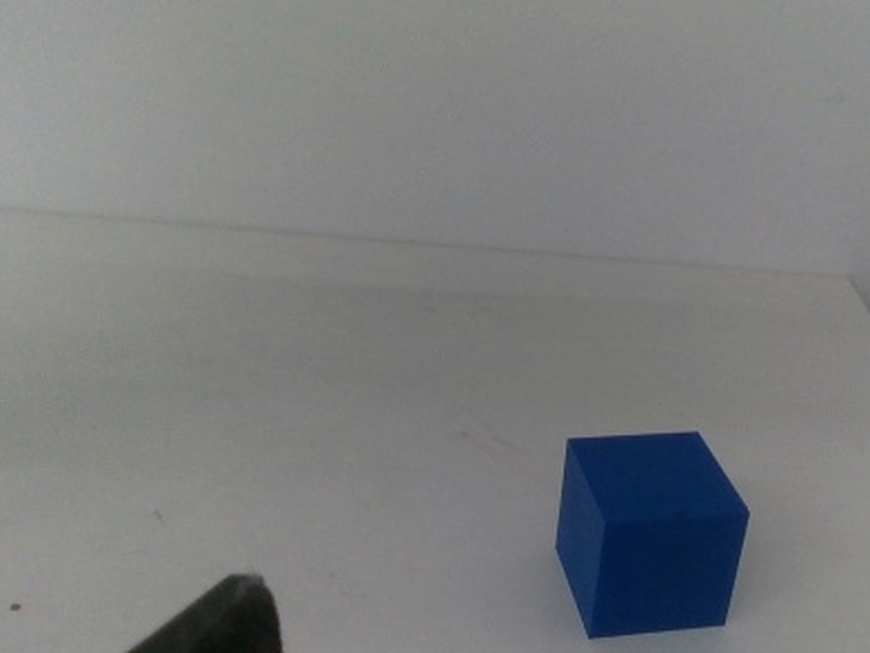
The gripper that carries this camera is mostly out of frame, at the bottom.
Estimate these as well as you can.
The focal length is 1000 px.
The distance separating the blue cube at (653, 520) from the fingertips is 21.2 cm.
